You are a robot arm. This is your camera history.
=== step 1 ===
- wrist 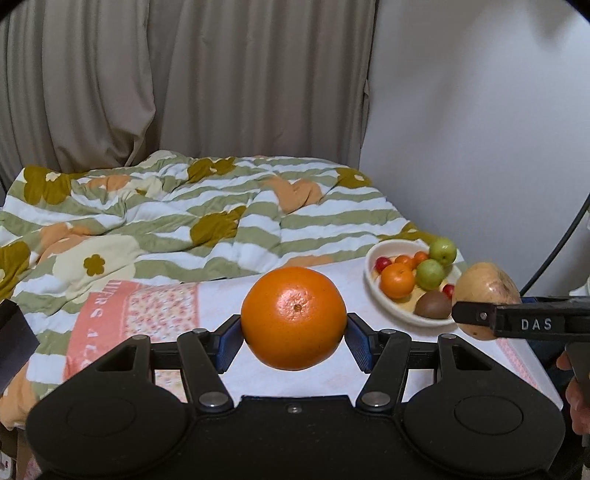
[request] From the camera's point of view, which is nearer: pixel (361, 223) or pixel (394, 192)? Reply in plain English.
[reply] It's pixel (361, 223).
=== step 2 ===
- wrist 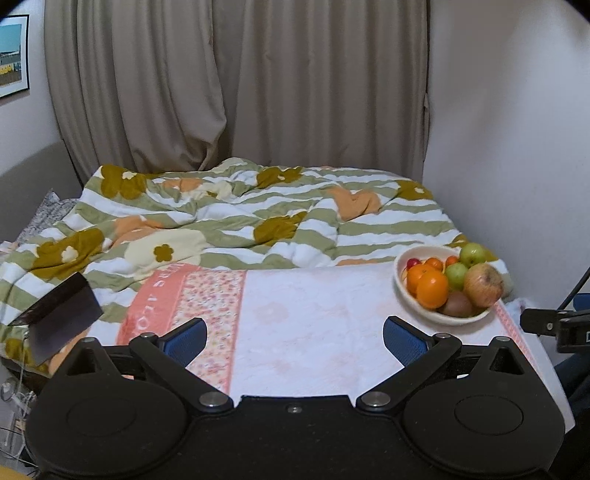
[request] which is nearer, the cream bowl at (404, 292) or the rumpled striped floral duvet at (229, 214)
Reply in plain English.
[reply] Pretty sure it's the cream bowl.
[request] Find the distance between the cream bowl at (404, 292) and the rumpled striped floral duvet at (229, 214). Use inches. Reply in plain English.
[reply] Approximately 29.2 inches.
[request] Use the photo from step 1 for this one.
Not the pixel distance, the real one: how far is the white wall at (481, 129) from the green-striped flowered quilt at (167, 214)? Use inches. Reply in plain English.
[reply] The distance is about 43.4 inches.
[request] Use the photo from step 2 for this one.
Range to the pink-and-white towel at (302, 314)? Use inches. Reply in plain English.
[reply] Roughly 16.5 inches.
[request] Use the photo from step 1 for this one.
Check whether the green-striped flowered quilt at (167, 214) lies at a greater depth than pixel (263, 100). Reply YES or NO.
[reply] NO
